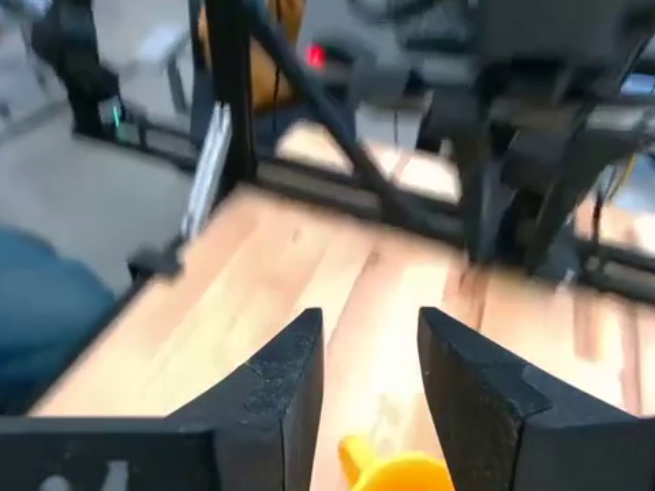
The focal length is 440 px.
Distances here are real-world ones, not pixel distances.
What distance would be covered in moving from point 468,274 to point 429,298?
0.204 ft

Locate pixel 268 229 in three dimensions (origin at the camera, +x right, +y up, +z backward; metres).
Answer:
(-0.072, 0.019, -0.539)

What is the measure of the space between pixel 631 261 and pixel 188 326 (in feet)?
1.651

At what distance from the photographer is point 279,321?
0.443 m

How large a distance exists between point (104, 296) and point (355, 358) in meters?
0.407

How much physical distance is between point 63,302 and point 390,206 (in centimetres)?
45.8

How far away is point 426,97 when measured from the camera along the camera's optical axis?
0.222 meters

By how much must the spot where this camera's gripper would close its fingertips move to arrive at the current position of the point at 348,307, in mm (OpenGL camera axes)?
(11, -46, -352)

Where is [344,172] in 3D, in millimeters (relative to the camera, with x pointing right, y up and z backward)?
(23, 98, -597)

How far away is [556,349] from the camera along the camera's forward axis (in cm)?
43.4

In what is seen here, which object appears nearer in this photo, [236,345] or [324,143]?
[236,345]

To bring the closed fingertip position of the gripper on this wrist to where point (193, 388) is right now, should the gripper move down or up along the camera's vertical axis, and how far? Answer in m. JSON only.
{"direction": "down", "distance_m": 0.106}

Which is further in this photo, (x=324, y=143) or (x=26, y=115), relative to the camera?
(x=26, y=115)

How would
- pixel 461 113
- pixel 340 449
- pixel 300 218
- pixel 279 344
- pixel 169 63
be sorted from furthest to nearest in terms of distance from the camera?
1. pixel 169 63
2. pixel 300 218
3. pixel 340 449
4. pixel 461 113
5. pixel 279 344

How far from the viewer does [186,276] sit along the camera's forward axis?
48.0 centimetres

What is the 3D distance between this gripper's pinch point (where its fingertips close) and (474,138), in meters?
0.136

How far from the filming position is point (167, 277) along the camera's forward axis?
18.62 inches

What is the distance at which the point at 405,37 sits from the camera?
0.823 meters

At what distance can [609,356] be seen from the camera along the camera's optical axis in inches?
17.03

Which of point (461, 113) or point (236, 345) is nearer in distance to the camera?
point (461, 113)

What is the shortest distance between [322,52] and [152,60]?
0.784 m

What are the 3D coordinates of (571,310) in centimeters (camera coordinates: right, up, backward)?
(26.5, -7.0, -47.3)

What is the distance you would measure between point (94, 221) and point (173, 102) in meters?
0.619

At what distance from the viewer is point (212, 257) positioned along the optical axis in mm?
502

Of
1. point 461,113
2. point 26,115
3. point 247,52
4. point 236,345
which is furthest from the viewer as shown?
point 26,115

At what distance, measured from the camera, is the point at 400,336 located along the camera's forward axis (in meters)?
0.437

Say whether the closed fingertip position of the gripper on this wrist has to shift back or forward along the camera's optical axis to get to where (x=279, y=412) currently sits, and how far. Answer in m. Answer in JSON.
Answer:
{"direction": "back", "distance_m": 0.050}
